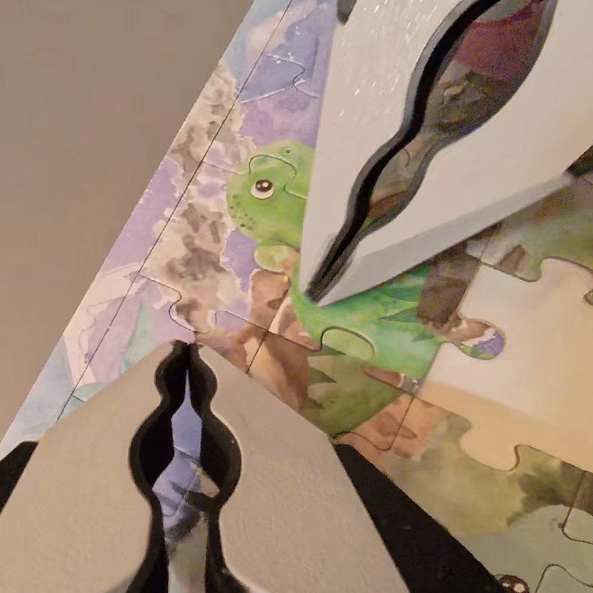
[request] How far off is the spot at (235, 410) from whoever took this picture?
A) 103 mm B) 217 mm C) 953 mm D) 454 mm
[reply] A
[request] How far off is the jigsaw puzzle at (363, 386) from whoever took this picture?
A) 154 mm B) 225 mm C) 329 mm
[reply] A
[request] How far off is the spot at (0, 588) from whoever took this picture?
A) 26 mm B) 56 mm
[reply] B
